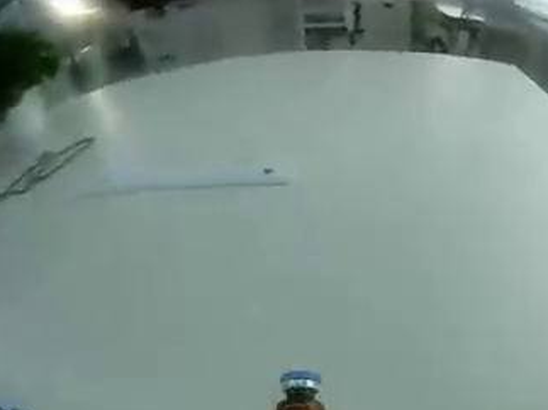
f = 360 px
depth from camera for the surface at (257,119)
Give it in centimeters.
Maybe 53.3 cm.
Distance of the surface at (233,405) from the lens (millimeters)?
It's roughly 190 mm from the lens.
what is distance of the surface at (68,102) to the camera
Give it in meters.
1.024 m or so.
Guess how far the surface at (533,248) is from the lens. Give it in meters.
I'd say 0.250 m.
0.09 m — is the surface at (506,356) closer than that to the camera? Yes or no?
no
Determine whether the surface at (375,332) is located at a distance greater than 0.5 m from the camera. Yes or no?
no
